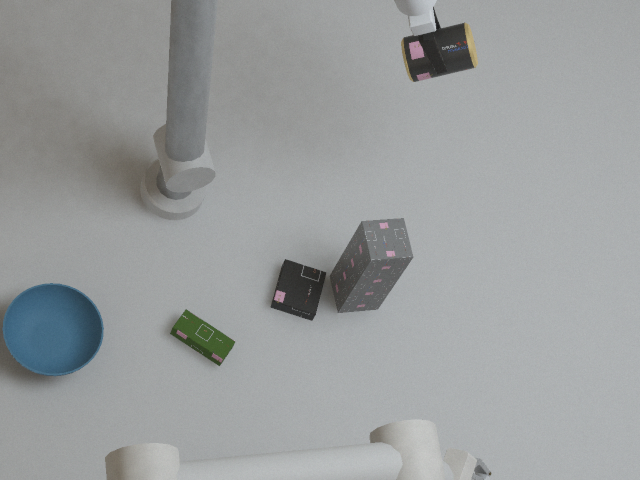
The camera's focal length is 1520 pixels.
<question>Camera distance of the surface at (72, 339)?
Options: 2.46 meters | 3.58 meters | 5.20 meters</question>
<answer>2.46 meters</answer>
<question>Camera distance of the box at (371, 265)?
Options: 4.49 meters | 2.44 meters</question>
<answer>2.44 meters</answer>
<question>Camera distance of the surface at (73, 437)?
Options: 7.91 meters | 4.35 meters | 2.39 meters</question>
<answer>2.39 meters</answer>
<question>Camera distance of the surface at (11, 338)?
Options: 2.42 meters | 1.30 meters | 4.50 meters</question>
<answer>2.42 meters</answer>
